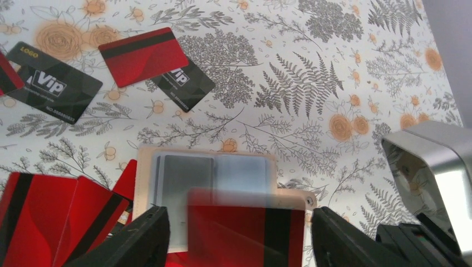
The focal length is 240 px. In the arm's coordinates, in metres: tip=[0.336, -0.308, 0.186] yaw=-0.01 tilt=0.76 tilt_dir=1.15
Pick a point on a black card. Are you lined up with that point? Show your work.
Black card: pixel (59, 90)
Spot straight below the gripper: (184, 204)
Error right in the image ≈ -0.128 m
Error up in the image ≈ 0.112 m
Image right, in the arm's axes = (cos(yaw), sin(yaw)) = (cos(-0.01), sin(-0.01)) = (1.000, -0.010)
Image up, in the arm's axes = (-sin(yaw), cos(yaw)) = (0.010, 1.000)
Move = error right × image right + error up × image up = -0.128 × (1.000, -0.010) + 0.112 × (0.010, 1.000) = (-0.127, 0.113) m
New position = tip + move = (0.336, -0.308) + (-0.127, 0.113) = (0.209, -0.195) m
Length of the move = √((-0.127)² + 0.113²) = 0.170 m
Lined up (within 0.02 m)? 0.170 ≥ 0.02, so no
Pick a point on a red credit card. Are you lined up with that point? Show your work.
Red credit card: pixel (12, 83)
Spot straight below the gripper: (184, 204)
Error right in the image ≈ -0.167 m
Error up in the image ≈ 0.114 m
Image right, in the arm's axes = (cos(yaw), sin(yaw)) = (cos(-0.01), sin(-0.01)) = (1.000, -0.010)
Image up, in the arm's axes = (-sin(yaw), cos(yaw)) = (0.010, 1.000)
Move = error right × image right + error up × image up = -0.167 × (1.000, -0.010) + 0.114 × (0.010, 1.000) = (-0.166, 0.116) m
New position = tip + move = (0.336, -0.308) + (-0.166, 0.116) = (0.170, -0.192) m
Length of the move = √((-0.166)² + 0.116²) = 0.203 m
Lined up (within 0.02 m)? 0.203 ≥ 0.02, so no
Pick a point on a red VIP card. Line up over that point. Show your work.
Red VIP card: pixel (143, 55)
Spot straight below the gripper: (184, 204)
Error right in the image ≈ -0.054 m
Error up in the image ≈ 0.164 m
Image right, in the arm's axes = (cos(yaw), sin(yaw)) = (cos(-0.01), sin(-0.01)) = (1.000, -0.010)
Image up, in the arm's axes = (-sin(yaw), cos(yaw)) = (0.010, 1.000)
Move = error right × image right + error up × image up = -0.054 × (1.000, -0.010) + 0.164 × (0.010, 1.000) = (-0.052, 0.165) m
New position = tip + move = (0.336, -0.308) + (-0.052, 0.165) = (0.284, -0.143) m
Length of the move = √((-0.052)² + 0.165²) = 0.173 m
Lined up before moving (within 0.02 m)? 0.173 ≥ 0.02, so no
